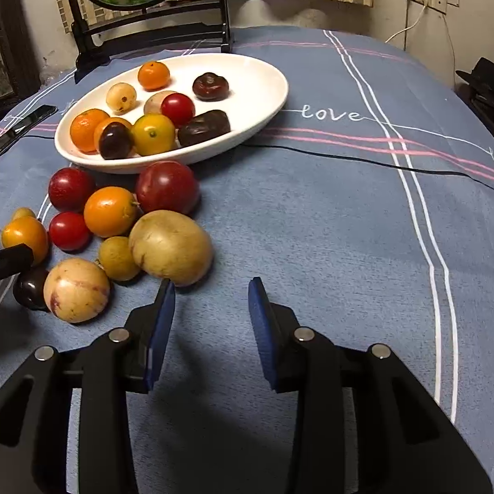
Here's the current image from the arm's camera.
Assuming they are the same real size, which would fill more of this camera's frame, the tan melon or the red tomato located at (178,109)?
The tan melon.
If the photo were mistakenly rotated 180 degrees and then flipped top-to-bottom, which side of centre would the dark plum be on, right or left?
Right.
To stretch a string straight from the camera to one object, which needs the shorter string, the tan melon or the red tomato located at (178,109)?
The tan melon.
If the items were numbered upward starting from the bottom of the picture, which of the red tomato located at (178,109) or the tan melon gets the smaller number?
The tan melon.
